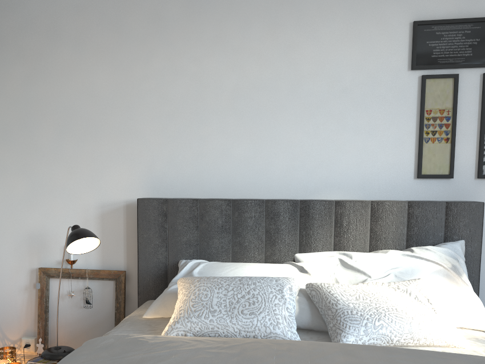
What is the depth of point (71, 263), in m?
2.898
